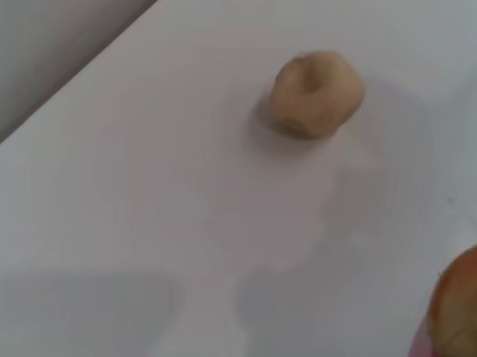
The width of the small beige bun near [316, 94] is 0.054 m.
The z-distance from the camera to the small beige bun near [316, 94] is 0.327 m.
